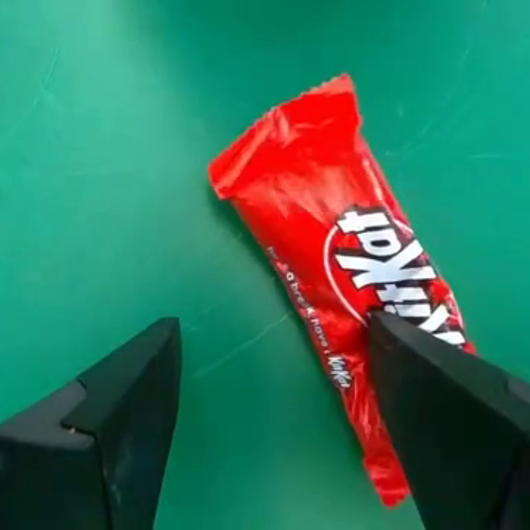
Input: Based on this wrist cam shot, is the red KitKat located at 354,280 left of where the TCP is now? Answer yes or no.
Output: No.
